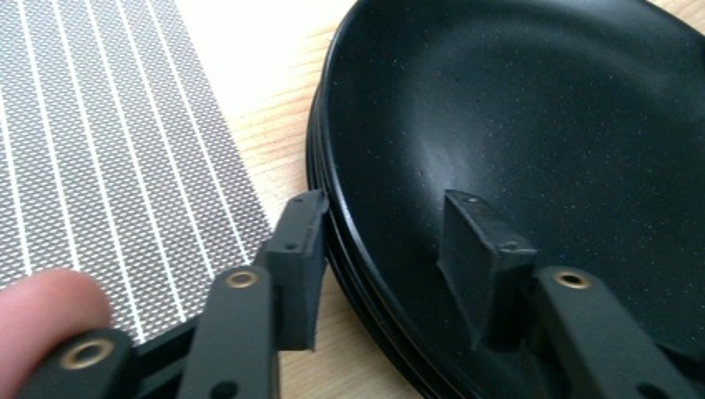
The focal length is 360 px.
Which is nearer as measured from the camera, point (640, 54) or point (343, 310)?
point (343, 310)

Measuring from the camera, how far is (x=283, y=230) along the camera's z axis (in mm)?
80

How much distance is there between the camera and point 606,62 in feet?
0.650

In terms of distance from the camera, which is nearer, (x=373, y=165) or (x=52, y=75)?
(x=373, y=165)

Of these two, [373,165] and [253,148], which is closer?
[373,165]

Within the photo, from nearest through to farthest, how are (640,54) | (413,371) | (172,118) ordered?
(413,371) < (172,118) < (640,54)

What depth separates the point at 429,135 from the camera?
0.152 m

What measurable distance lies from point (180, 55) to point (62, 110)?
52mm

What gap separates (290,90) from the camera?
169 millimetres

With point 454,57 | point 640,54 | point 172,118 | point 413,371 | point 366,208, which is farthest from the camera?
point 640,54

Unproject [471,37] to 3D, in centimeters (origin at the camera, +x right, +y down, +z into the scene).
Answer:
(6.0, -8.1, 17.9)

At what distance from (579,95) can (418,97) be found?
9.9 centimetres

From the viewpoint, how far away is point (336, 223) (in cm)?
9.4

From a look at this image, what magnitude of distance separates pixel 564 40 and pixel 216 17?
185mm

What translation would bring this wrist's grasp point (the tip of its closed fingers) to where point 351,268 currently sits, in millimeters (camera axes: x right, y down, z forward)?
(-10, 11, -22)

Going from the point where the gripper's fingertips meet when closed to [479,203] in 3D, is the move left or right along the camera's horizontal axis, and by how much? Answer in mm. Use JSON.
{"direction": "right", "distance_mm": 22}

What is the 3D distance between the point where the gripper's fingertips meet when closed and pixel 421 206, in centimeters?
2.1

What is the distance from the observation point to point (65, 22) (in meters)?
0.158

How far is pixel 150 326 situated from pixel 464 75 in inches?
6.56

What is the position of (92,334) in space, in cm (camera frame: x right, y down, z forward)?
(-4.1, 2.2, 5.7)

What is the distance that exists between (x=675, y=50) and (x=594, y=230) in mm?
119

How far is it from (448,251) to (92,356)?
3.06 inches

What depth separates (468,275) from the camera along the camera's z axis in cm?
8.2

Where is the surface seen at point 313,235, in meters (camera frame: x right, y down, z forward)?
(-0.008, 0.008, 0.079)

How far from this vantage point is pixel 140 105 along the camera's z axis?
14.8 cm

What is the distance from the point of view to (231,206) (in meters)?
0.137

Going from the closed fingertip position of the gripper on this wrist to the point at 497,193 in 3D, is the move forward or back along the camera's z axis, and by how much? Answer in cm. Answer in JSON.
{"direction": "forward", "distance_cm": 4.2}
